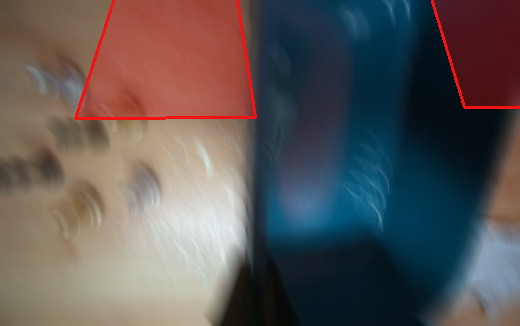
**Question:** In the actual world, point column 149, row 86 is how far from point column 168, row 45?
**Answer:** ~0.044 m

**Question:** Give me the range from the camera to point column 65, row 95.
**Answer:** ~0.176 m

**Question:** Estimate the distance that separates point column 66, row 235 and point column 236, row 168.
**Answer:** ~0.198 m

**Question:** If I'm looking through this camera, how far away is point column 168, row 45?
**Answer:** ~0.192 m

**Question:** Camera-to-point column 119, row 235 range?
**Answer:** ~0.210 m

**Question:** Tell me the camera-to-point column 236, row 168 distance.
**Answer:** ~0.220 m

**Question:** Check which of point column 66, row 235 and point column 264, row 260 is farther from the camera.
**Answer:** point column 66, row 235

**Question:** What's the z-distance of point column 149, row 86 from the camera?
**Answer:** ~0.194 m

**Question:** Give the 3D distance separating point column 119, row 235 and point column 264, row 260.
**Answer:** ~0.207 m

